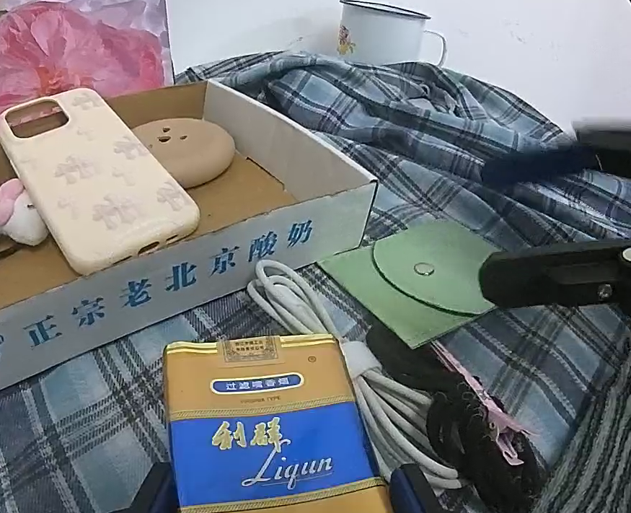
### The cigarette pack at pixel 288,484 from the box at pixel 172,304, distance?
Roughly 97mm

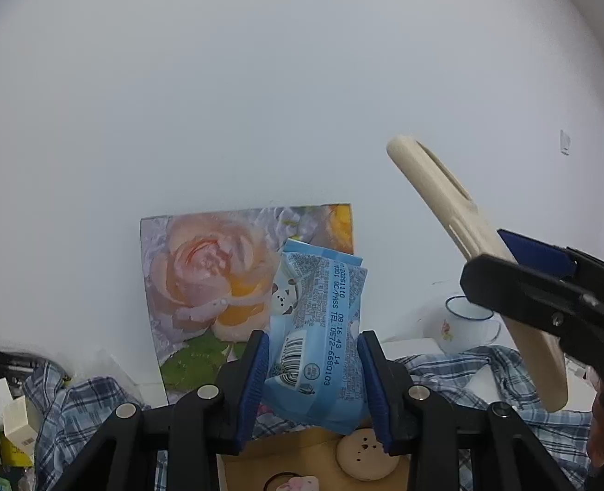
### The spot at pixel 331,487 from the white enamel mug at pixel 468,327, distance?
Roughly 371mm

